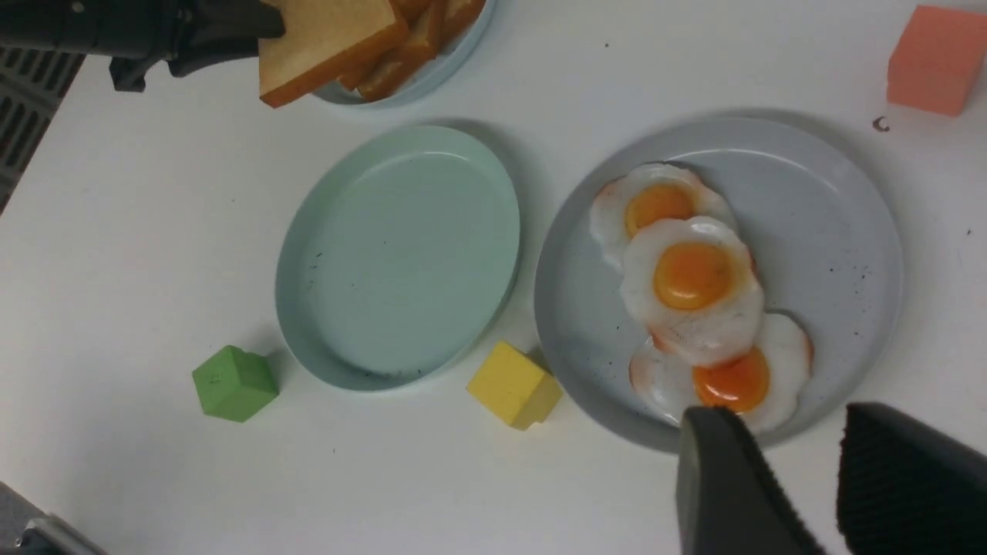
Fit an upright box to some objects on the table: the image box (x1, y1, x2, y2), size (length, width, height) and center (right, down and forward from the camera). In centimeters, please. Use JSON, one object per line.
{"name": "yellow cube", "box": [467, 341, 562, 430], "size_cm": [3.7, 3.4, 3.6], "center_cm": [1.6, 6.3, 38.6]}
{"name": "green cube", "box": [192, 346, 278, 422], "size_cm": [4.0, 3.7, 3.7], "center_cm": [-17.0, 7.4, 47.8]}
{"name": "light green plate", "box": [275, 126, 520, 391], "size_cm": [17.7, 17.5, 1.7], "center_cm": [-6.6, -1.8, 47.3]}

